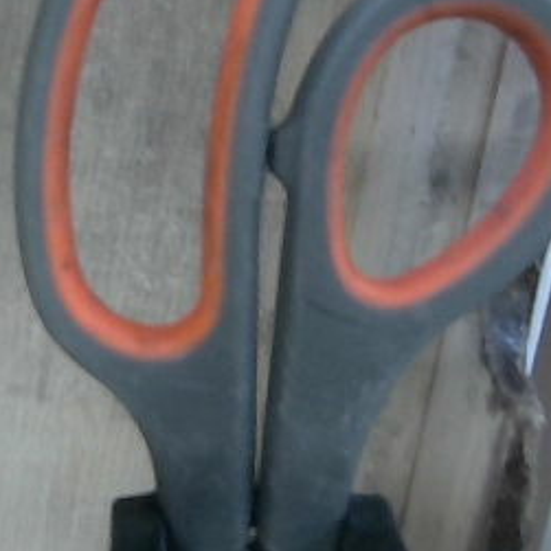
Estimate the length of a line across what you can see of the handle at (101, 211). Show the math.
True size ≈ 3.4 cm
Edges: (16, 203), (257, 227)
Apparent size = √((257 - 16)² + (227 - 203)²) = 242 px
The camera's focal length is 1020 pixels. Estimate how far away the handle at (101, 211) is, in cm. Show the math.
Depth = focal length · true size / apparent size = 1020 · 3.4 / 242 = 14.3 cm
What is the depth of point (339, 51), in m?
0.138
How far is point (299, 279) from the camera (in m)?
0.140
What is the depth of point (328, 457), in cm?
14.2
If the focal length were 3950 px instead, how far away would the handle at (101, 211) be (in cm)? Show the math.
Depth = focal length · true size / apparent size = 3950 · 3.4 / 242 = 55.5 cm
